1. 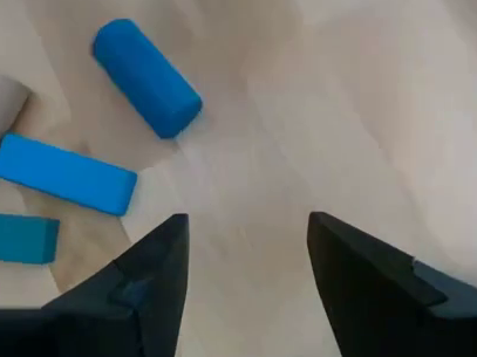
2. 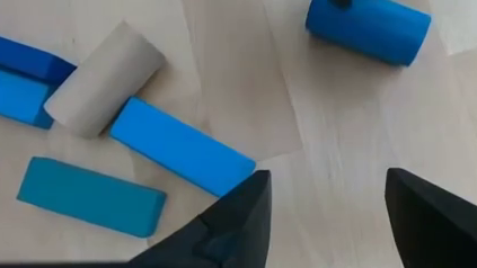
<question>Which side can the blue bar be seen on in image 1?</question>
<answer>left</answer>
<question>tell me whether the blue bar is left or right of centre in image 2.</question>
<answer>left</answer>
